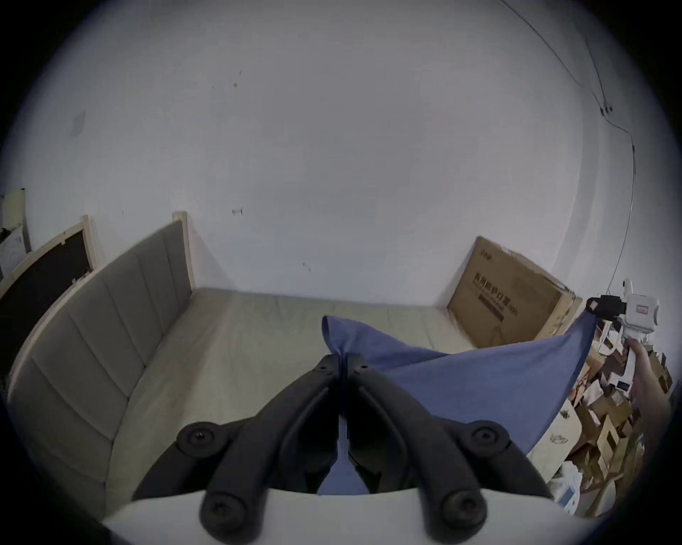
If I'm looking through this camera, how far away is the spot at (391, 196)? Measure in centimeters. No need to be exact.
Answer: Looks like 83 centimeters.
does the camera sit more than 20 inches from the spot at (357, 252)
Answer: Yep.
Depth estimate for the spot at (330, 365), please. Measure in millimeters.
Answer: Roughly 95 millimeters.
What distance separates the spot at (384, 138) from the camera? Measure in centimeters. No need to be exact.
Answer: That's 70 centimeters.
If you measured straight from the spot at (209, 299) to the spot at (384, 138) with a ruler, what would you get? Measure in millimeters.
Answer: Looks like 1052 millimeters.
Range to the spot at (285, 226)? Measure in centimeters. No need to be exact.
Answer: Roughly 83 centimeters.
